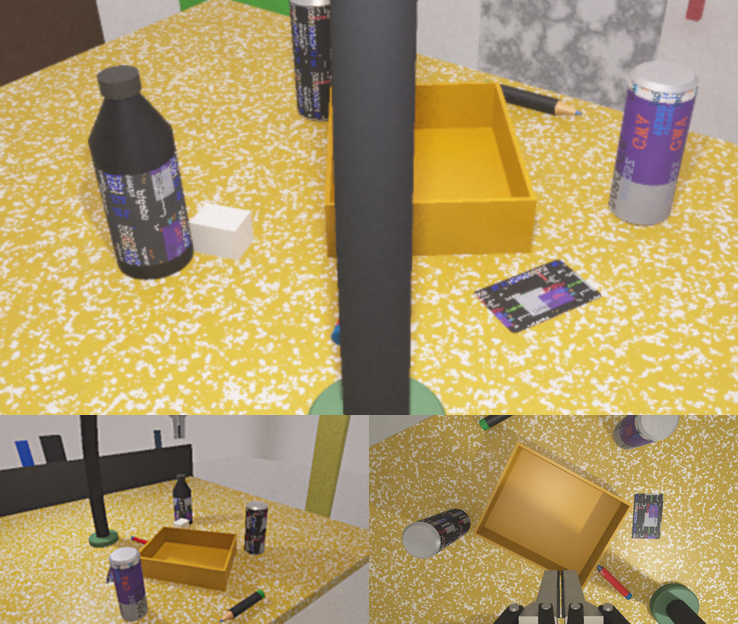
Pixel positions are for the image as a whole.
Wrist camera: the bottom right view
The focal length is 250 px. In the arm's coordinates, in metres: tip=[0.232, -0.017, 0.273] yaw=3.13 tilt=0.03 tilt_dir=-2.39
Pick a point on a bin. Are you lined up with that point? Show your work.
Bin: at (551, 515)
Going straight down, the gripper lands at: (556, 512)
Offset right in the picture ≈ -0.010 m
Offset up in the picture ≈ -0.005 m
Picture right, in the arm's axes = (cos(yaw), sin(yaw)) = (cos(3.13), sin(3.13)) = (-1.000, 0.012)
Picture up, in the arm's axes = (-sin(yaw), cos(yaw)) = (-0.012, -1.000)
Move = offset right × picture right + offset up × picture up = -0.010 × (-1.000, 0.012) + (-0.005) × (-0.012, -1.000) = (0.010, 0.005) m
New position = tip + move = (0.232, -0.017) + (0.010, 0.005) = (0.242, -0.012) m
Distance to move = √(0.010² + 0.005²) = 0.011 m
Lined up (within 0.02 m)? 0.011 < 0.02, so yes
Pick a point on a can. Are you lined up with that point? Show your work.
Can: at (435, 533)
Going straight down, the gripper lands at: (556, 512)
Offset right in the picture ≈ -0.165 m
Offset up in the picture ≈ -0.005 m
Picture right, in the arm's axes = (cos(yaw), sin(yaw)) = (cos(3.13), sin(3.13)) = (-1.000, 0.012)
Picture up, in the arm's axes = (-sin(yaw), cos(yaw)) = (-0.012, -1.000)
Move = offset right × picture right + offset up × picture up = -0.165 × (-1.000, 0.012) + (-0.005) × (-0.012, -1.000) = (0.165, 0.003) m
New position = tip + move = (0.232, -0.017) + (0.165, 0.003) = (0.397, -0.014) m
Distance to move = √(0.165² + 0.003²) = 0.165 m
Lined up (within 0.02 m)? 0.165 ≥ 0.02, so no
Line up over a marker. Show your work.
Marker: at (614, 582)
Going straight down, the gripper lands at: (556, 512)
Offset right in the picture ≈ 0.109 m
Offset up in the picture ≈ -0.135 m
Picture right, in the arm's axes = (cos(yaw), sin(yaw)) = (cos(3.13), sin(3.13)) = (-1.000, 0.012)
Picture up, in the arm's axes = (-sin(yaw), cos(yaw)) = (-0.012, -1.000)
Move = offset right × picture right + offset up × picture up = 0.109 × (-1.000, 0.012) + (-0.135) × (-0.012, -1.000) = (-0.107, 0.136) m
New position = tip + move = (0.232, -0.017) + (-0.107, 0.136) = (0.125, 0.119) m
Distance to move = √((-0.107)² + 0.136²) = 0.173 m
Lined up to begin with (within 0.02 m)? 0.173 ≥ 0.02, so no
